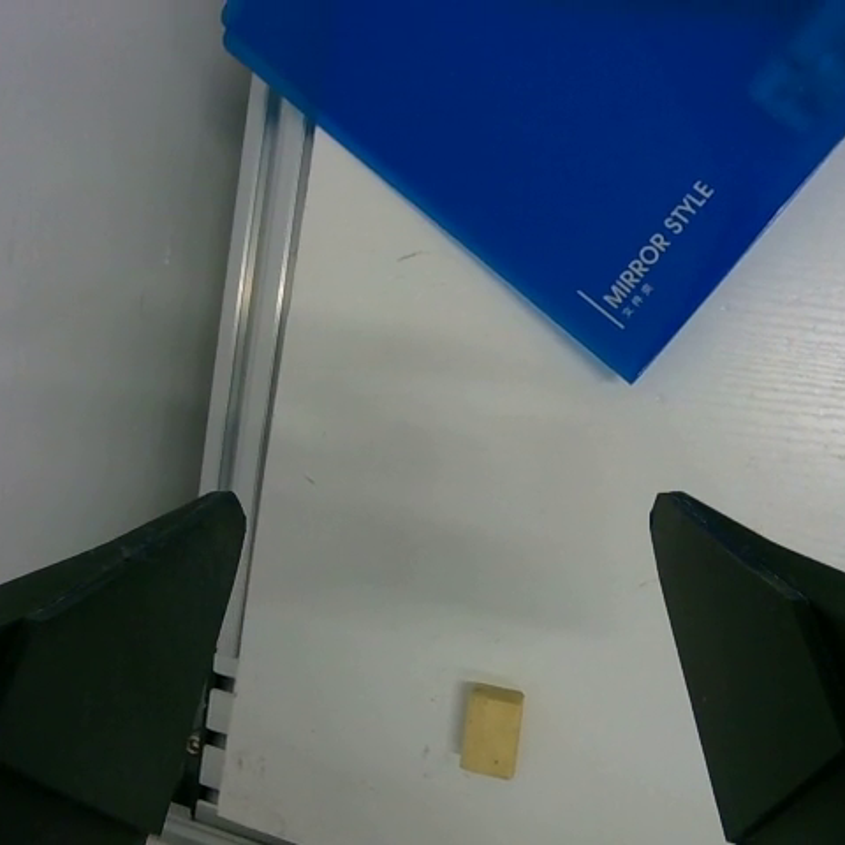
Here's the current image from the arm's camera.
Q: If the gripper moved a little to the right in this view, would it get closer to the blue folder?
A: yes
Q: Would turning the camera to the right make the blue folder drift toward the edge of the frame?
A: no
